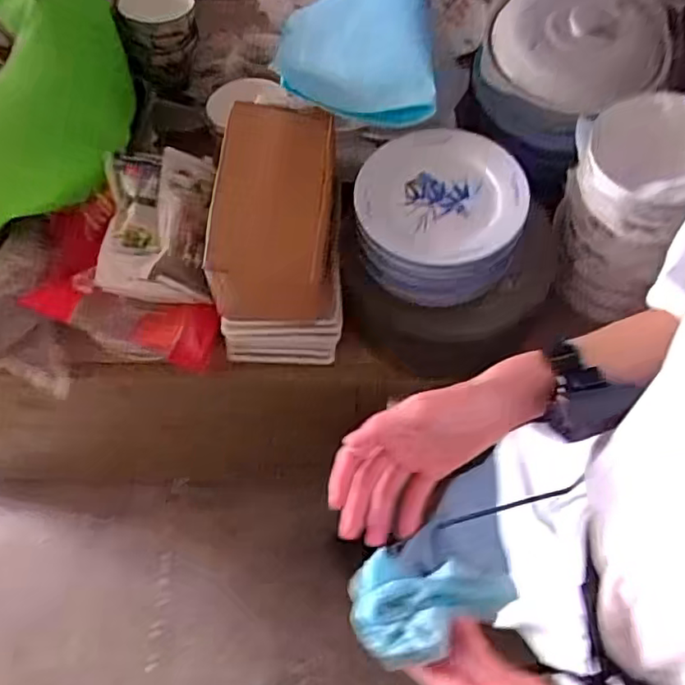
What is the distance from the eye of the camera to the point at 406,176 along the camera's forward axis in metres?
0.752

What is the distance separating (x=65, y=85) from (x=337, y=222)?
0.489 m

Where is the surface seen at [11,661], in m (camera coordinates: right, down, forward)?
(-0.832, 0.802, 1.543)

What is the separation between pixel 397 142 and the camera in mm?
771

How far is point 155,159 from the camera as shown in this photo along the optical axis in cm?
85.6

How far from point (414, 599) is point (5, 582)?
1.747 metres

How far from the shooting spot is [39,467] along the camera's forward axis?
1.587 m

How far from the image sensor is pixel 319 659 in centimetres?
151.7

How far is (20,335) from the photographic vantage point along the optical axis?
0.774m

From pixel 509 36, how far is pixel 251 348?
566mm

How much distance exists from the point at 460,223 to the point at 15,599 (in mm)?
1693

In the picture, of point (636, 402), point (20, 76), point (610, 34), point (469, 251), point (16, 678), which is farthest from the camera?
point (16, 678)

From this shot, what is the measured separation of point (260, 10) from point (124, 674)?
149.3cm

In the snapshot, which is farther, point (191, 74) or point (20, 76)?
point (191, 74)

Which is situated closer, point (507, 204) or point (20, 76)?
point (507, 204)

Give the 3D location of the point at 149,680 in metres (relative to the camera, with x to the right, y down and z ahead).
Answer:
(-0.453, 0.796, 1.446)

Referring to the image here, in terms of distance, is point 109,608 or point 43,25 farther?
point 109,608

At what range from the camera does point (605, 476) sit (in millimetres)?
458

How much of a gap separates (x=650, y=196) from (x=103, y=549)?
149.7 centimetres

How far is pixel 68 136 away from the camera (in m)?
1.015

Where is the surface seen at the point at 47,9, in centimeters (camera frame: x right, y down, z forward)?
(-40.9, -46.1, 85.0)

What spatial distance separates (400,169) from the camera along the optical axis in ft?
2.478

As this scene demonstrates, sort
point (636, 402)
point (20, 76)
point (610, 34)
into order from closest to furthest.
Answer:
1. point (636, 402)
2. point (610, 34)
3. point (20, 76)
